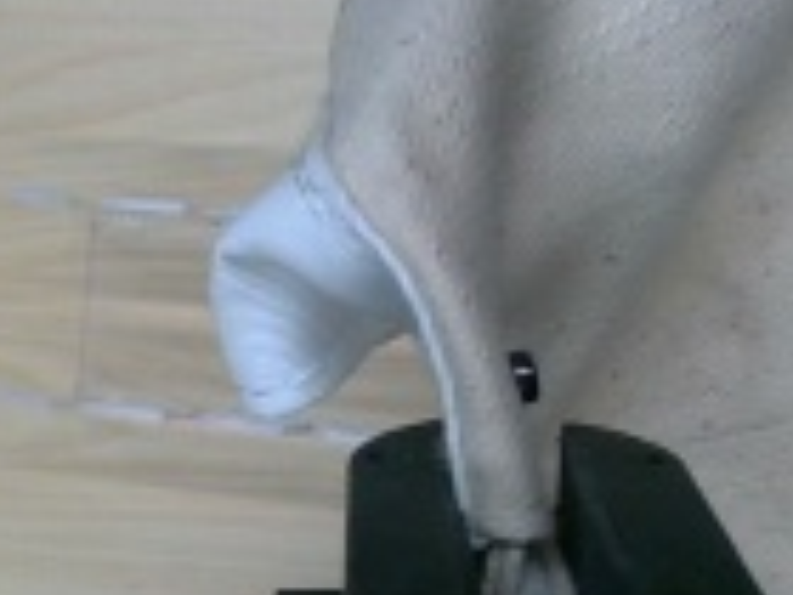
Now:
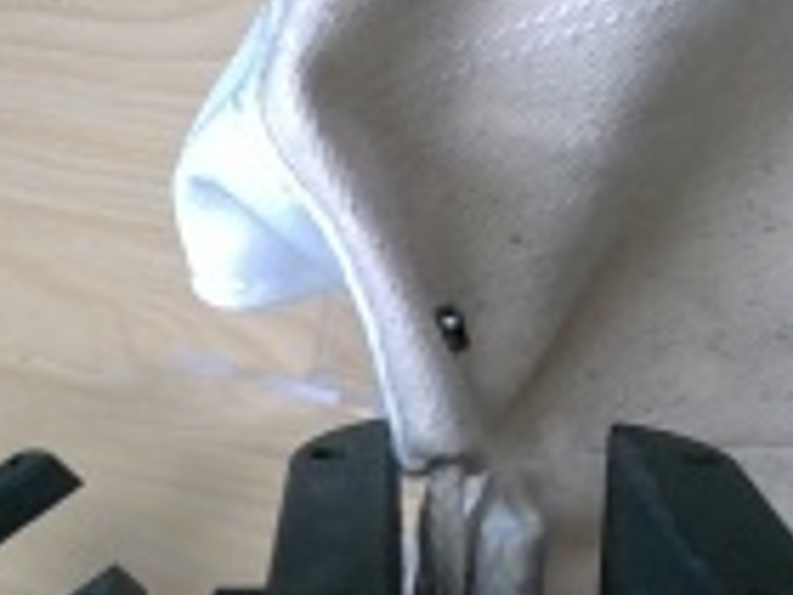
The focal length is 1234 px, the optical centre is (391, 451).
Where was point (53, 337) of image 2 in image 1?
out of view
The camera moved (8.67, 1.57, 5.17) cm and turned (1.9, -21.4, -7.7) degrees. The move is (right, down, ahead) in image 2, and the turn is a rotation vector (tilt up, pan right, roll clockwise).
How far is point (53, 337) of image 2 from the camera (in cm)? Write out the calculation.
In image 1: out of view, so can't triangulate
Estimated depth ≈ 49.1 cm
